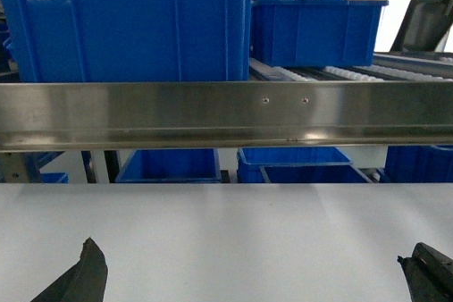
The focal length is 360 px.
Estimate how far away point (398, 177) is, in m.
1.089
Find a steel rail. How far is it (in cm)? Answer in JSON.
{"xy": [228, 114], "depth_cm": 52.7}
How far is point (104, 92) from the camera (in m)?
0.502
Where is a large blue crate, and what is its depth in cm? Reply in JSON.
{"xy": [125, 21], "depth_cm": 47.7}
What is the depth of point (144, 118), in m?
0.522
